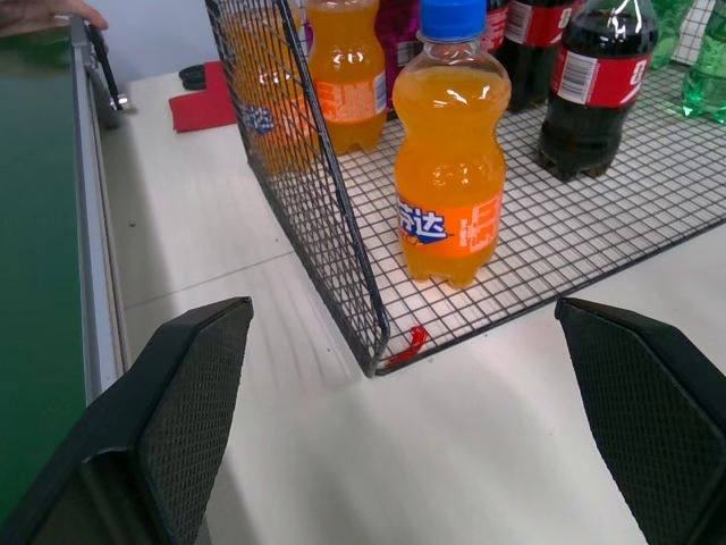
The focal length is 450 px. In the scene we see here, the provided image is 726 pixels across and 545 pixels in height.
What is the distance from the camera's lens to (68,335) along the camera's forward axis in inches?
7.45

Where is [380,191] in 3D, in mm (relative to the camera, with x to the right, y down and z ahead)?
(16, -72, 387)

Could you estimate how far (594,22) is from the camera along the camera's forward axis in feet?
0.974

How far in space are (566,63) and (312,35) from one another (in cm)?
19.4

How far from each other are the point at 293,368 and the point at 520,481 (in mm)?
136

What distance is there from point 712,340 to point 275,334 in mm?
263

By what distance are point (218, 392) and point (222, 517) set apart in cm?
16.5

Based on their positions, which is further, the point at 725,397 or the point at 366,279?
the point at 366,279

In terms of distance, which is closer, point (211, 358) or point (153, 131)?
point (211, 358)

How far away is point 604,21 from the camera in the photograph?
29.5 cm

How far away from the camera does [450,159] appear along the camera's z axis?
0.767ft

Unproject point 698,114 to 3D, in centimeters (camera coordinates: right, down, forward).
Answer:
(32.1, -15.3, 42.2)

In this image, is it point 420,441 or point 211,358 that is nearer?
point 211,358

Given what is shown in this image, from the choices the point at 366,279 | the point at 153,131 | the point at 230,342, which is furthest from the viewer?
the point at 153,131

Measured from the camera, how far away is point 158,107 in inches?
20.02

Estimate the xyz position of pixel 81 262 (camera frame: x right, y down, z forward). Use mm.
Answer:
(-145, -6, 229)

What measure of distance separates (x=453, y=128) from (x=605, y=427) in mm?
173

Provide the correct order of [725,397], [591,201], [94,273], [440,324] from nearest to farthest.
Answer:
1. [725,397]
2. [94,273]
3. [440,324]
4. [591,201]

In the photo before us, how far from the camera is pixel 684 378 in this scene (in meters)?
0.065

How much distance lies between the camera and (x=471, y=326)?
0.280m

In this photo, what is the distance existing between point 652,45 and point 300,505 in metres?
0.357

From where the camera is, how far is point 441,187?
0.796 feet

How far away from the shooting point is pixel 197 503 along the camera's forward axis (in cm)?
7.0
